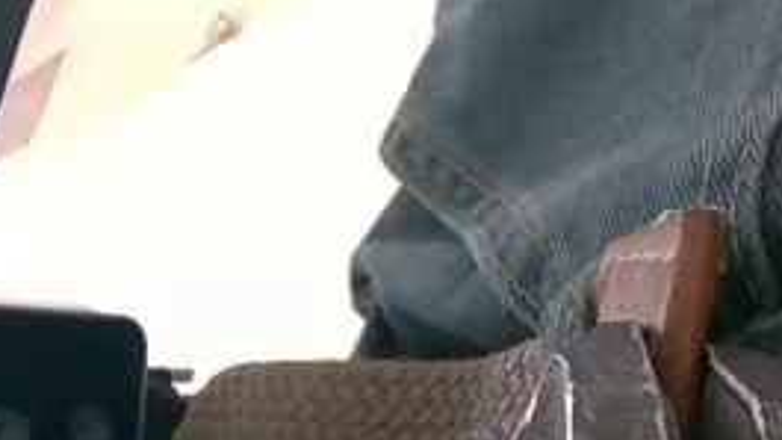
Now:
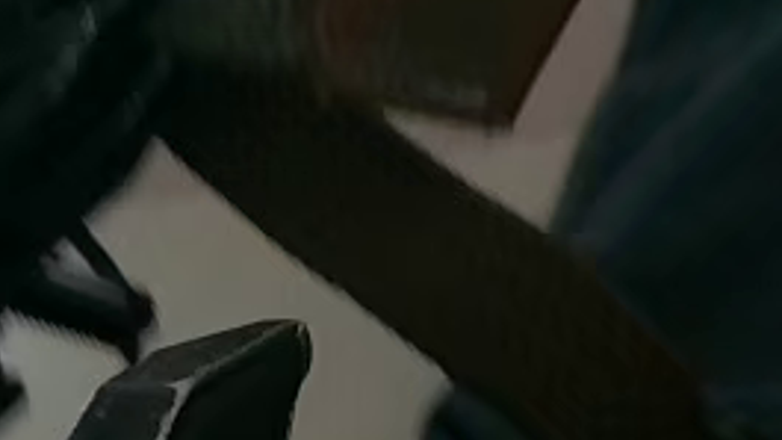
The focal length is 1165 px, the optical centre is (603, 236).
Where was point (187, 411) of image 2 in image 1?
on the gripper
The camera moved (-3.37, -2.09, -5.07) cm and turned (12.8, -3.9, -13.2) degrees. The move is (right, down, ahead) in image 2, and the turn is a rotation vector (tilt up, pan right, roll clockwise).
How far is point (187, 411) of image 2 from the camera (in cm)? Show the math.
In image 1: it moves with the camera, so can't triangulate
Depth ≈ 7.7 cm
